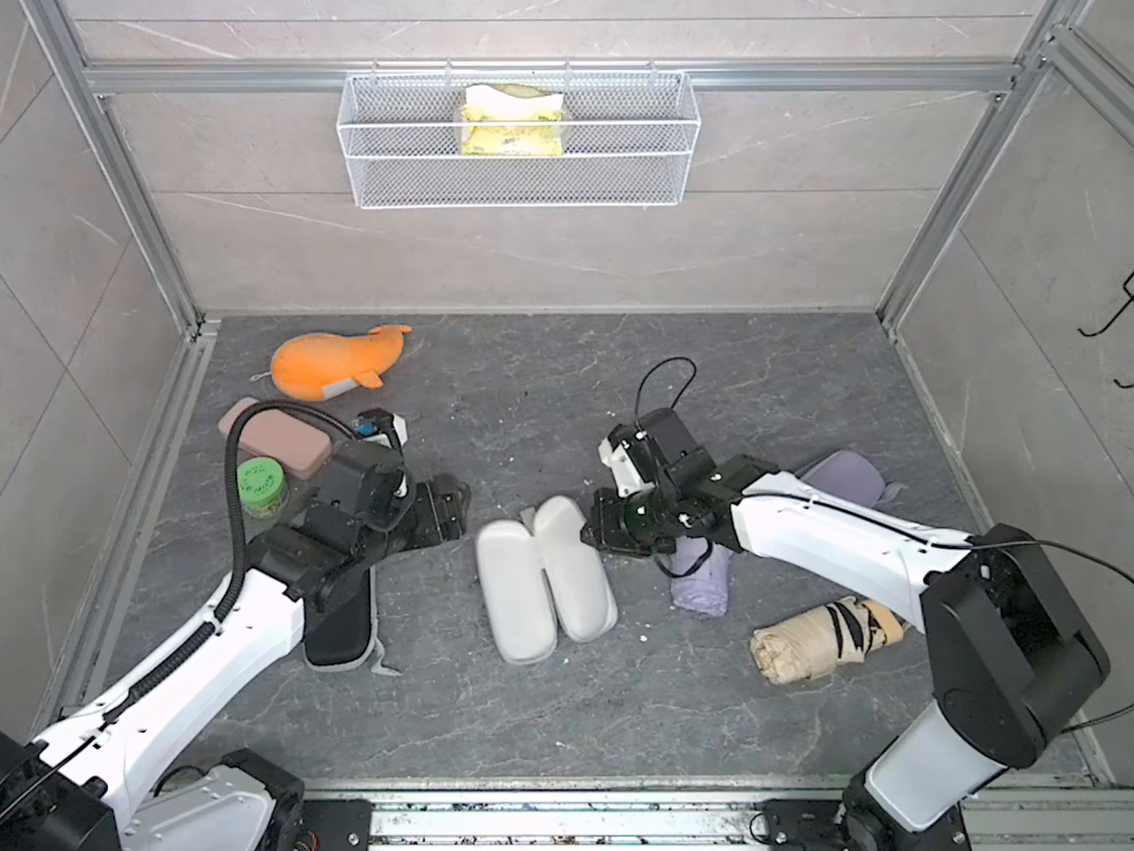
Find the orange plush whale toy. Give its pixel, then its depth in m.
(309, 367), 1.091 m
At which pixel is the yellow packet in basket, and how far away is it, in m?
(498, 118), 0.888 m
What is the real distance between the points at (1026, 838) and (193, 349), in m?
1.28
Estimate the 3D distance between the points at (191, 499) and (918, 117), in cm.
112.1
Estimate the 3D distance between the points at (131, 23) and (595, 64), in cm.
57.1
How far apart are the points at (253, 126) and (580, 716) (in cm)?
86.3
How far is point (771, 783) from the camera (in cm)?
80.5
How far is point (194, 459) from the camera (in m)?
1.06
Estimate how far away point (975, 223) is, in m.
1.08
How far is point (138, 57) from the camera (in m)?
0.93
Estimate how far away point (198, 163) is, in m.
1.04
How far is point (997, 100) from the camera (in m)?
0.96
